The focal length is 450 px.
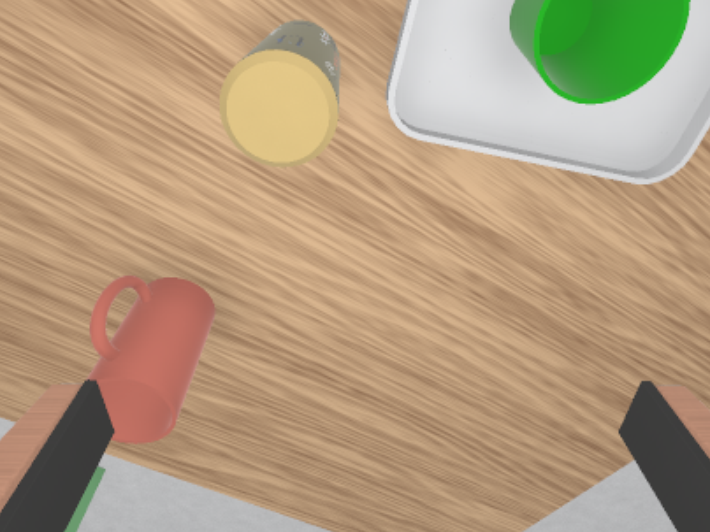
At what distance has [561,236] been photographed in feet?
1.281

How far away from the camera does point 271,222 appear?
0.375 metres

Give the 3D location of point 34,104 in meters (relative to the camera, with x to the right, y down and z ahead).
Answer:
(-0.232, -0.118, 0.315)

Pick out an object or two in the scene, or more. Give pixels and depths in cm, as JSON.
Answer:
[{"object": "cup", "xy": [603, 20], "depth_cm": 27.4}, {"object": "mug", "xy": [150, 353], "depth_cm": 33.5}, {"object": "can", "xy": [283, 95], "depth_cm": 18.8}, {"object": "tray", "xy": [494, 86], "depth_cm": 31.3}]

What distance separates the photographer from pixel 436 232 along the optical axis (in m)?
0.385

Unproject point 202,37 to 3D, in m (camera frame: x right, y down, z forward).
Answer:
(-0.103, -0.156, 0.292)

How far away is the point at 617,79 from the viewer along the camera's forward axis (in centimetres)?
25.2

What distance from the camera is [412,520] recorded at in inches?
25.26

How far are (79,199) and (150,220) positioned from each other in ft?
0.183

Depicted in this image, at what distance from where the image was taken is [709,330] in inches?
18.04

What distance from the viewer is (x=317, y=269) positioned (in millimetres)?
404

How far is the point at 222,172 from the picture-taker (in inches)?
13.74
